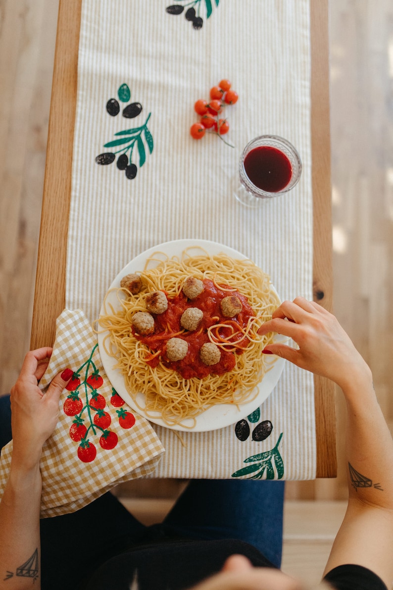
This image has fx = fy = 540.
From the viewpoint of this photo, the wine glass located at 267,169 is 78.1 centimetres away.
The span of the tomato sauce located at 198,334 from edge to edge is 16.2 centimetres.
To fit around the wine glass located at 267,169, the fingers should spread 9.0 centimetres.
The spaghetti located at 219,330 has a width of 25.2 centimetres.
